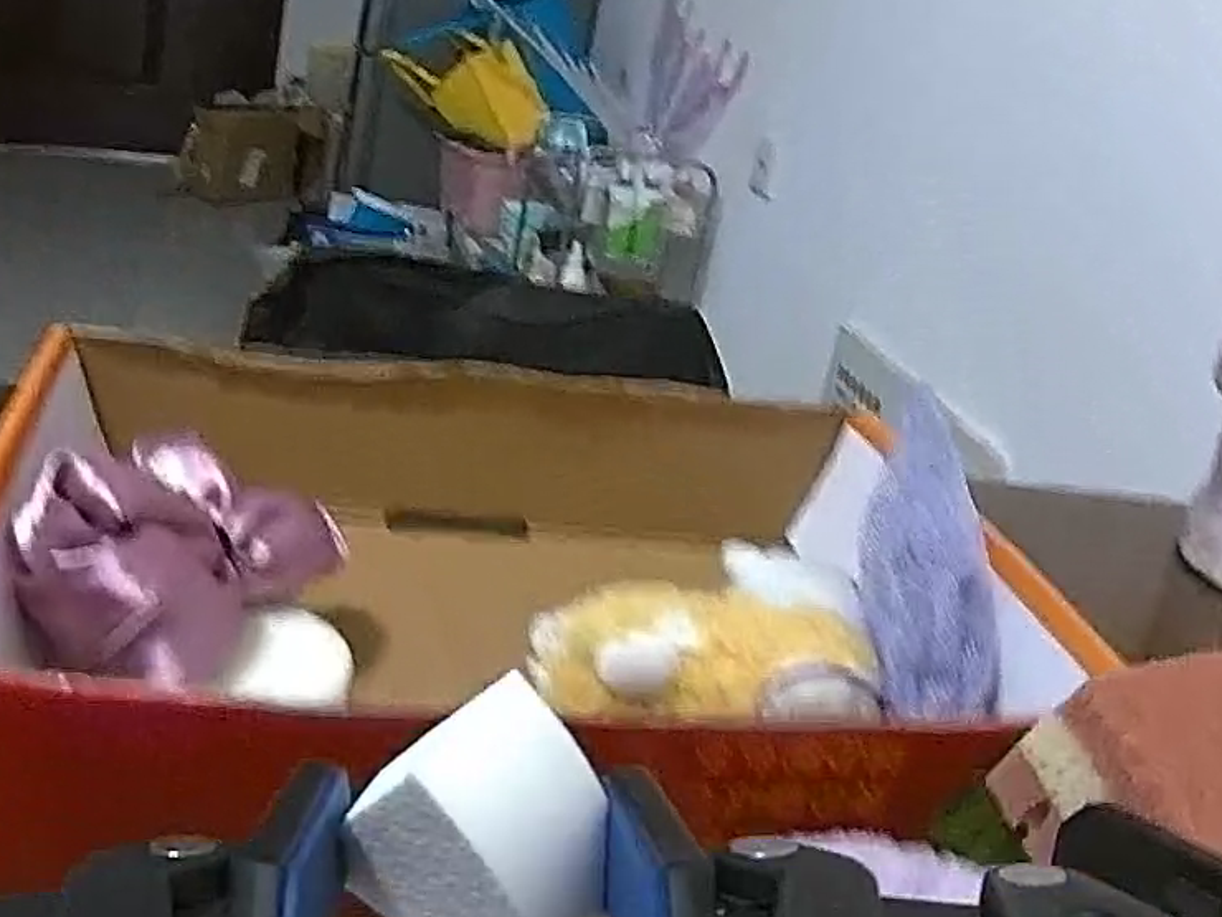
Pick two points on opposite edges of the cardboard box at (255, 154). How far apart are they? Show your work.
Real size ≈ 39.8 cm
Edges: (184, 144), (298, 160)
Size in the image = √((298 - 184)² + (160 - 144)²) = 115 px
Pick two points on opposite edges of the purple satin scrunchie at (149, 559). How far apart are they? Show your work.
Real size ≈ 6.7 cm
Edges: (27, 498), (243, 616)
Size in the image = √((243 - 27)² + (616 - 498)²) = 246 px
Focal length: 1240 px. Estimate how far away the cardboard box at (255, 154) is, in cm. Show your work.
Distance = focal length · real size / size in the image = 1240 · 39.8 / 115 = 429.1 cm
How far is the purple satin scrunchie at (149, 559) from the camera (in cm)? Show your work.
Distance = focal length · real size / size in the image = 1240 · 6.7 / 246 = 33.8 cm
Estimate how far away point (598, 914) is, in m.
0.14
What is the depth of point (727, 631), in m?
0.35
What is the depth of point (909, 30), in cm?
142.5
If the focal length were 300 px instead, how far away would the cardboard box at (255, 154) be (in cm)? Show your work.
Distance = focal length · real size / size in the image = 300 · 39.8 / 115 = 103.8 cm
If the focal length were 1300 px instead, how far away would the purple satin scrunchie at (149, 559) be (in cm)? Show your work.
Distance = focal length · real size / size in the image = 1300 · 6.7 / 246 = 35.4 cm
